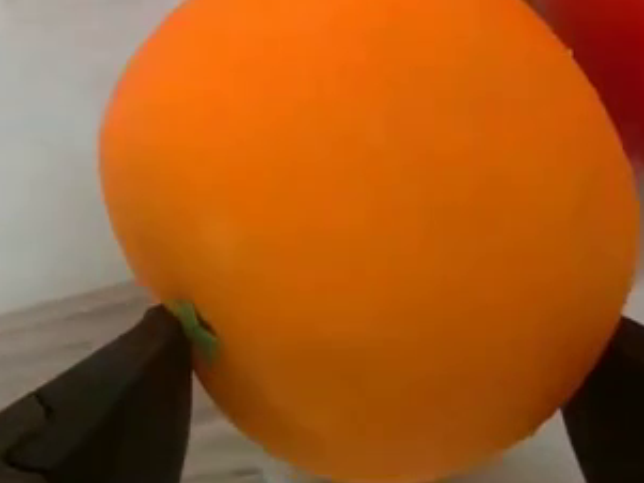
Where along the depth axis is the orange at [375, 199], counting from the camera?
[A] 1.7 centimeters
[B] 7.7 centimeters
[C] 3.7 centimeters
[B]
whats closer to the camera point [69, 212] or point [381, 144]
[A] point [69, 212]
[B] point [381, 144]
[B]
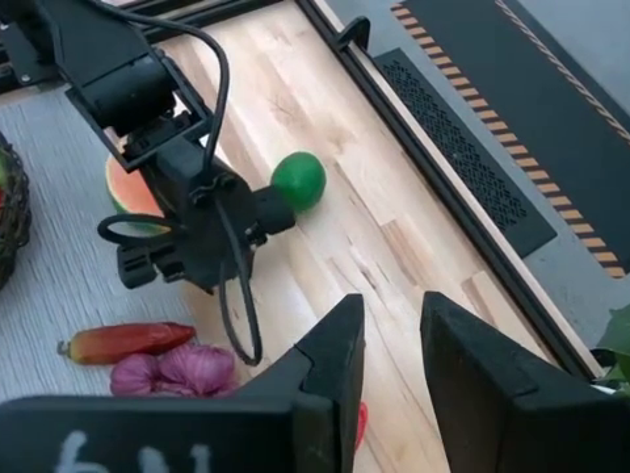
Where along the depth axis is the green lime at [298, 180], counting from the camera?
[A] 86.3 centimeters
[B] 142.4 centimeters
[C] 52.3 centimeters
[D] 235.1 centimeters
[C]
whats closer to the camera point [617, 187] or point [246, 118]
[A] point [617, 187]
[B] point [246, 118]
[B]
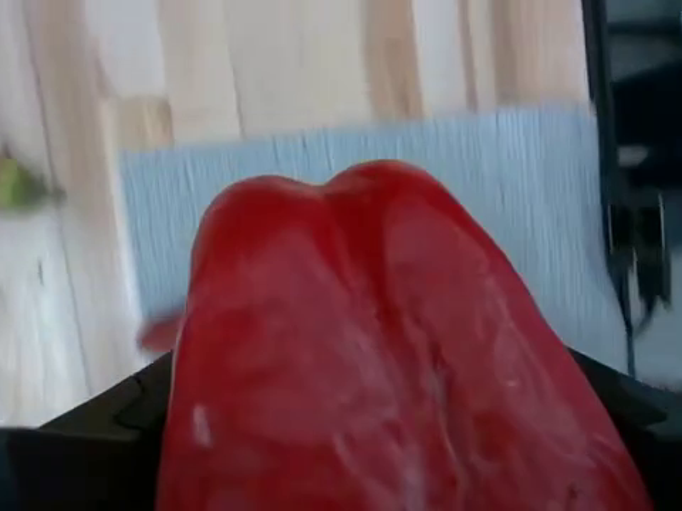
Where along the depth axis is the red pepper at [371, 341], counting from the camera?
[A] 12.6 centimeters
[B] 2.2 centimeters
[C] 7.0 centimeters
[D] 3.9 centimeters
[C]
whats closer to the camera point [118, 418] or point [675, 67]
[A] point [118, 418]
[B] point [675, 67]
[A]
